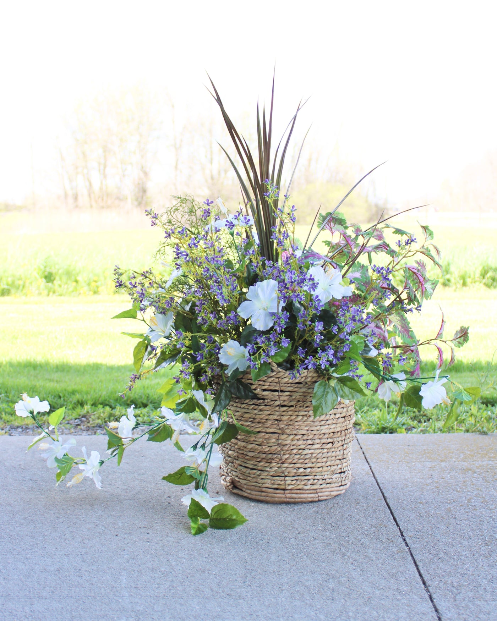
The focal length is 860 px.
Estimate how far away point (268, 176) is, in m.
1.86
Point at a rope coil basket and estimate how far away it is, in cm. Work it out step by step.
Location: (288, 443)
Edges: (286, 372), (289, 501)
Size in the image = sqrt((289 - 286)^2 + (501 - 372)^2) = 129 px
Physical size ≈ 26.9 cm
Depth = focal length * physical size / size in the image = 860 * 26.9 / 129 = 179.3 cm
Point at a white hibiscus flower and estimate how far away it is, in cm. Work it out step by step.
Location: (260, 304)
Edges: (254, 327), (269, 278)
Size in the image = sqrt((269 - 254)^2 + (327 - 278)^2) = 51 px
Physical size ≈ 9.9 cm
Depth = focal length * physical size / size in the image = 860 * 9.9 / 51 = 166.9 cm
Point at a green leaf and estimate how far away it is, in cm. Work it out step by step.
Location: (323, 399)
Edges: (320, 415), (325, 381)
Size in the image = sqrt((325 - 320)^2 + (415 - 381)^2) = 34 px
Physical size ≈ 6.7 cm
Depth = focal length * physical size / size in the image = 860 * 6.7 / 34 = 169.5 cm
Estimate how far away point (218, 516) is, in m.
1.70
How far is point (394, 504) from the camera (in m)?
1.81
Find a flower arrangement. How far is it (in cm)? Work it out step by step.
Location: (264, 321)
Edges: (31, 445), (429, 228)
Size in the image = sqrt((429 - 31)^2 + (445 - 228)^2) = 453 px
Physical size ≈ 93.6 cm
Depth = focal length * physical size / size in the image = 860 * 93.6 / 453 = 177.7 cm
